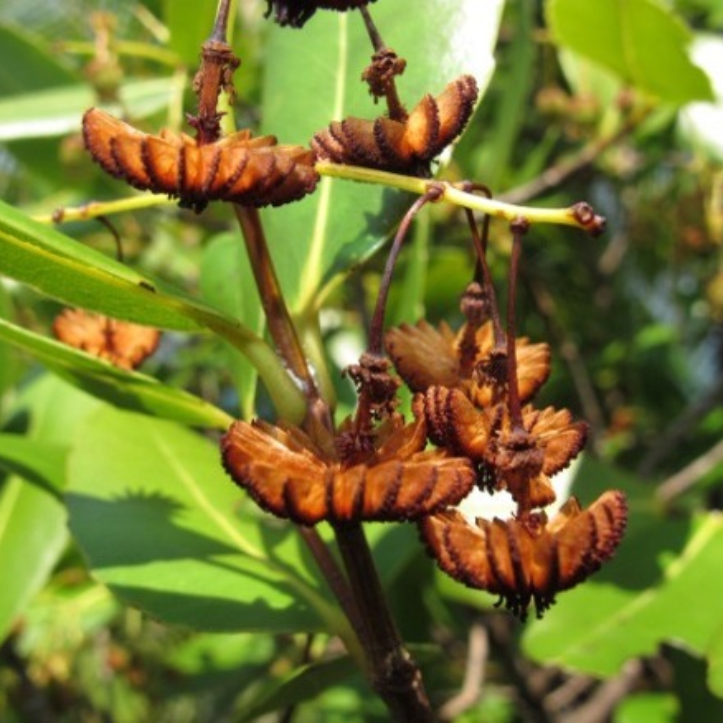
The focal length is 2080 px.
Prompt: What's the real length of the brown seed pod near (340, 482), longest dimension?
A: 1.7 centimetres
B: 7.2 centimetres
C: 3.5 centimetres
D: 14.9 centimetres
Response: A

Prompt: Which lies at the greater depth: the shaded leaf near (81, 367) or the green stem near (464, 197)?
A: the shaded leaf
B: the green stem
Response: A

Prompt: Between the elongated green leaf near (65, 266) and the woody stem near (279, 316), what's the distance?
Response: 1.7 centimetres

Prompt: In the actual world, the shaded leaf near (81, 367) is how far from the brown seed pod near (340, 482)?
A: 3.7 centimetres
B: 24.1 centimetres
C: 6.9 centimetres
D: 12.9 centimetres
Response: A

Prompt: Depth estimate for the elongated green leaf near (65, 266), please.
A: 7.7 centimetres
B: 15.3 centimetres
C: 10.8 centimetres
Response: B

Prompt: Can you tell how far the woody stem near (279, 316) is from the camera?
A: 9.5 centimetres
B: 16.0 centimetres
C: 5.7 centimetres
Response: B

